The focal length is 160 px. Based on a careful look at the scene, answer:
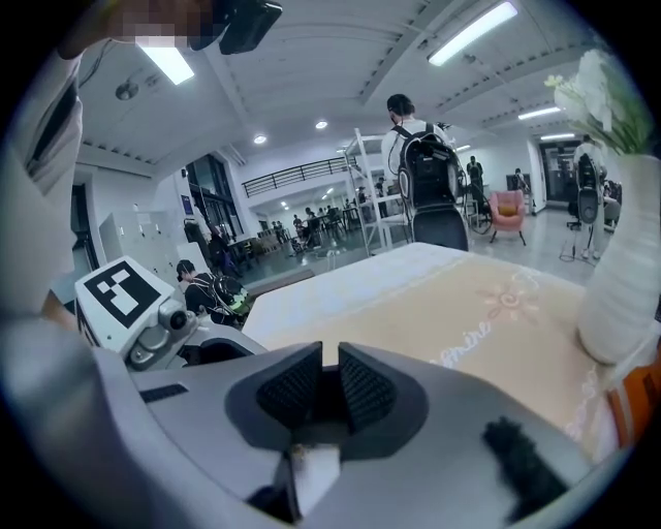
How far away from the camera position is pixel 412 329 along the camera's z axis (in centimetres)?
19.7

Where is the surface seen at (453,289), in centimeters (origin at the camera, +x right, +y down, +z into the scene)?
(21.9, 4.5, 24.0)

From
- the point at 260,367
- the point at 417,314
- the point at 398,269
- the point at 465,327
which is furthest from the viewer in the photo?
the point at 398,269

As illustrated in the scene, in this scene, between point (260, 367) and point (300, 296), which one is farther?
point (300, 296)

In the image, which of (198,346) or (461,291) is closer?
(198,346)

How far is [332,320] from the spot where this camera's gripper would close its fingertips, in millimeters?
170

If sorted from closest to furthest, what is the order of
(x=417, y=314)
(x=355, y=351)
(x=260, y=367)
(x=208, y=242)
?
(x=260, y=367) → (x=355, y=351) → (x=417, y=314) → (x=208, y=242)

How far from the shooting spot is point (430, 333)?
179 mm

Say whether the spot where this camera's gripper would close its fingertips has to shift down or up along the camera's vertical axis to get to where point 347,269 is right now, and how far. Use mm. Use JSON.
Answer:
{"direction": "up", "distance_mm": 40}

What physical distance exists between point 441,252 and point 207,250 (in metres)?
3.269

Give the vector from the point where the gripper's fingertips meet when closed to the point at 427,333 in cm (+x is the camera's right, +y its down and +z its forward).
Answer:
(13.3, 3.9, 7.5)

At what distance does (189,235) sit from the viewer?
2096mm

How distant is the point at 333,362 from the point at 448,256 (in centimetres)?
39.0

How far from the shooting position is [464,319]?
0.175m

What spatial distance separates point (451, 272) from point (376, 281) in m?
0.173

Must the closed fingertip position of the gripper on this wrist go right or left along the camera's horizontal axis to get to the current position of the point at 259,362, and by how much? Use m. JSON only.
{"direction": "left", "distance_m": 0.031}

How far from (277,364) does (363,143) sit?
7.572ft

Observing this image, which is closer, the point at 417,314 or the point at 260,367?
the point at 260,367

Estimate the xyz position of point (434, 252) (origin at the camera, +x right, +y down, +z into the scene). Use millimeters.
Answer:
(299, -37, 414)

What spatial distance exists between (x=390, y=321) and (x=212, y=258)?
3.255m

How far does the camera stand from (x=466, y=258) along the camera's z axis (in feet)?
1.059

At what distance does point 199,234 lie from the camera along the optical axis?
228.4 centimetres

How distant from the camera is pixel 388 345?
184 mm

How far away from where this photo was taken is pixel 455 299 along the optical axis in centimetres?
21.8

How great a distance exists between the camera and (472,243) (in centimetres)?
223.5

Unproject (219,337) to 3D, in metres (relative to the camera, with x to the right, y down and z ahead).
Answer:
(-0.119, 0.076, 0.132)

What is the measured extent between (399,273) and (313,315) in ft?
0.741
